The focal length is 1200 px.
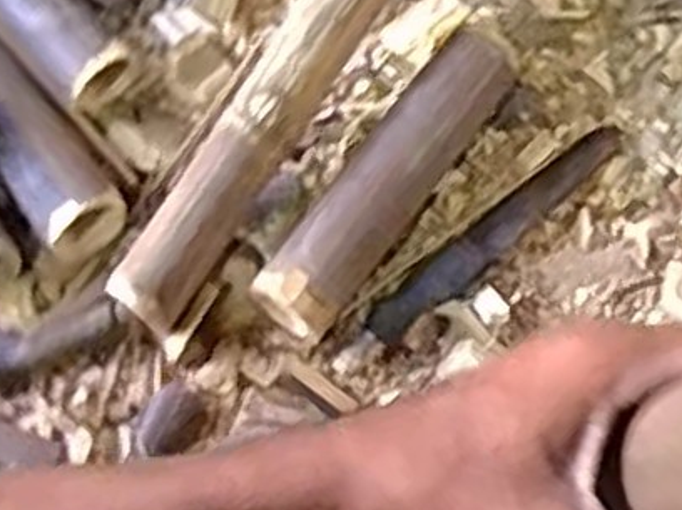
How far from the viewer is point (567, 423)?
38.4 cm

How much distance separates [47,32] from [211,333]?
0.247 m

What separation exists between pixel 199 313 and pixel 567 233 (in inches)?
10.71

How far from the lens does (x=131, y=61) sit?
33.99 inches

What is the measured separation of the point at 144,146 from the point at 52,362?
0.175 metres

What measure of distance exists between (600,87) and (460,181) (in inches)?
5.73

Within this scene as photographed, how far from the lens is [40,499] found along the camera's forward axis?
38.9 cm

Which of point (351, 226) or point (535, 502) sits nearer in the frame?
point (535, 502)

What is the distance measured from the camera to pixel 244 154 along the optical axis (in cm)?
79.5

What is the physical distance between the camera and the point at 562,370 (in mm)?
389

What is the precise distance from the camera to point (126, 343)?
802 mm

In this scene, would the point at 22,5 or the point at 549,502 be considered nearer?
the point at 549,502

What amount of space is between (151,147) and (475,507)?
54.9cm

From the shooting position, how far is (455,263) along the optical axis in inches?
33.43

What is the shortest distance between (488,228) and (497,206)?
0.064 feet

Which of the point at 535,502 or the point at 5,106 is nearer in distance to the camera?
the point at 535,502

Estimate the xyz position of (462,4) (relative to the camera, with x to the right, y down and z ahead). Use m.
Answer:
(0.096, -0.198, 0.946)

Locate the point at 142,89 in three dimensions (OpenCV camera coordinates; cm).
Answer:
(-14.6, -12.2, 87.6)

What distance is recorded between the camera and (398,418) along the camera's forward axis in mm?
396

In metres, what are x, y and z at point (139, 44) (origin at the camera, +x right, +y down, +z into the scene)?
(-0.153, -0.160, 0.904)

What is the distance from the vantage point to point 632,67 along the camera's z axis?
0.932 metres
